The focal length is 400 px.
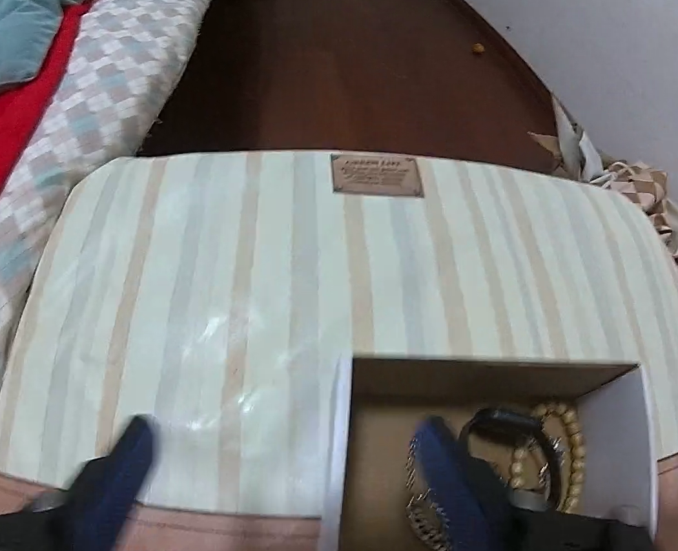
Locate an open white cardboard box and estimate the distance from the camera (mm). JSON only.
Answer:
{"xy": [336, 455], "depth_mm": 148}

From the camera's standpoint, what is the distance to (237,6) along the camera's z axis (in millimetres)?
1569

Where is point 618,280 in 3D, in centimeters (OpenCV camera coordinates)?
(25.6, -0.3, 29.5)

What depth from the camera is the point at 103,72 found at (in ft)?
1.276

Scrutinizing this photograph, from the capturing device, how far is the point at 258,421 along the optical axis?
0.717 ft

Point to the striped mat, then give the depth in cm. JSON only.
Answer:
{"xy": [281, 273], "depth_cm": 27.1}

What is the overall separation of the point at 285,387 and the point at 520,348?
0.540ft

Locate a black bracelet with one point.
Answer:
[501, 422]

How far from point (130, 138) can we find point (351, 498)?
41.8cm

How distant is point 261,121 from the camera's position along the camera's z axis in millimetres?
1061

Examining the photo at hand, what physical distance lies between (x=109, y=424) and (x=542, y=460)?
0.283m

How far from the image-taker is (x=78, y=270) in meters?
0.260

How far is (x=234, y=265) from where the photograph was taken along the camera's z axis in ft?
0.891

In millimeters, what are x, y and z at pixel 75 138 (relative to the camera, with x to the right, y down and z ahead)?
(-265, -150, 325)

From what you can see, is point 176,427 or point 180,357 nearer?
point 176,427

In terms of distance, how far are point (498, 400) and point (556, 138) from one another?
0.830 meters

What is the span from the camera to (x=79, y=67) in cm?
38.6

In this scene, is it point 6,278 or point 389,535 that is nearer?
point 389,535

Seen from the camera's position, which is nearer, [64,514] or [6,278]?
[64,514]

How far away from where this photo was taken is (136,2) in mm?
504
